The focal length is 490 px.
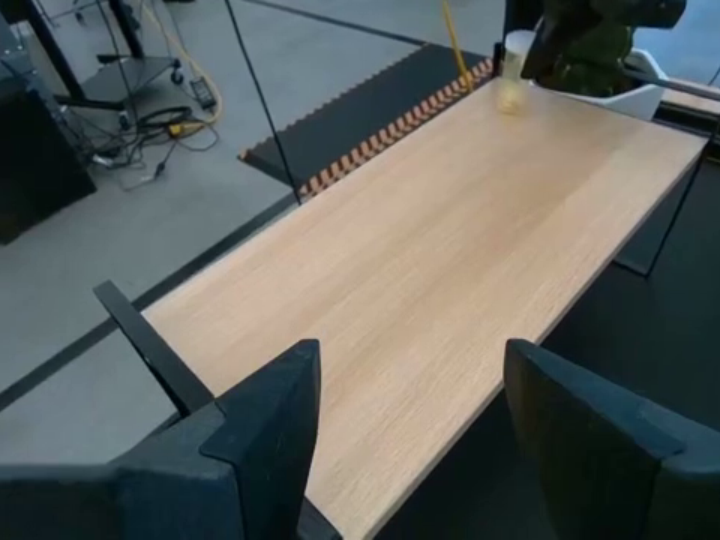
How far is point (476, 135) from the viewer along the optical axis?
405mm

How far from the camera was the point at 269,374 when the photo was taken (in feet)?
0.267

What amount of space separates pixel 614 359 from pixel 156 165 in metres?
2.373

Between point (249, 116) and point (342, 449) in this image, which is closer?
point (342, 449)

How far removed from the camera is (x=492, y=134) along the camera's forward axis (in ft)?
1.326

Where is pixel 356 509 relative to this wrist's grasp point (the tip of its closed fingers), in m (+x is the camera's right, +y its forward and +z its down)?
(-0.015, 0.101, 0.084)

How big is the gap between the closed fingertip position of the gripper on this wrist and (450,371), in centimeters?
15.1

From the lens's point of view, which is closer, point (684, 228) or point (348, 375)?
point (348, 375)

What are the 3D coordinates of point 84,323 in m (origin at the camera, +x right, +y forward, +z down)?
(-0.952, 1.695, 0.185)

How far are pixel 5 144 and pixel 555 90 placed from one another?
219.9cm

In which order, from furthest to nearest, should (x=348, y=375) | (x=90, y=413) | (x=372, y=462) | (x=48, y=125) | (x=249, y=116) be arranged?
(x=249, y=116) → (x=48, y=125) → (x=90, y=413) → (x=348, y=375) → (x=372, y=462)

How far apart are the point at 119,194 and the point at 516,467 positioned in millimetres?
2295

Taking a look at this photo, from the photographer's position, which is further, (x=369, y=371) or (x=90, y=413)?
(x=90, y=413)

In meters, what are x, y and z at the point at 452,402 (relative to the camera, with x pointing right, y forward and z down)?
(0.046, 0.240, 0.066)

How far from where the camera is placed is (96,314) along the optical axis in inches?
67.86

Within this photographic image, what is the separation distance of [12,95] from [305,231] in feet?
7.044

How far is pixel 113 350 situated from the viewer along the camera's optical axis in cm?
159.6

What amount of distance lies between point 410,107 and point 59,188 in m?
1.672

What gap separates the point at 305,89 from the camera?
273.6 cm

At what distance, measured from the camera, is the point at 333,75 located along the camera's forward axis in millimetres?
2817

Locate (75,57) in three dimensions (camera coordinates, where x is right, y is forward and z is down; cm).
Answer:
(-180.8, 312.7, -135.0)

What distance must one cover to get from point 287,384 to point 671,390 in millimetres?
410

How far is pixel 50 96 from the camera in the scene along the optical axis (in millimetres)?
2098

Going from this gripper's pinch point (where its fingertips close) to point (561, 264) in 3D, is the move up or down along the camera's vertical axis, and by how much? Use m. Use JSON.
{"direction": "up", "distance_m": 0.023}

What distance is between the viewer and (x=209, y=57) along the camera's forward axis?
3225mm

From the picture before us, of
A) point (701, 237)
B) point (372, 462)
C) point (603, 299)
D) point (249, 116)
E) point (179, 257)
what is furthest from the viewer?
point (249, 116)

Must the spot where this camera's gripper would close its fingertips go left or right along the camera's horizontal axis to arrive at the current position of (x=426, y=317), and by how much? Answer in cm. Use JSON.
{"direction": "right", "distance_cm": 2.5}
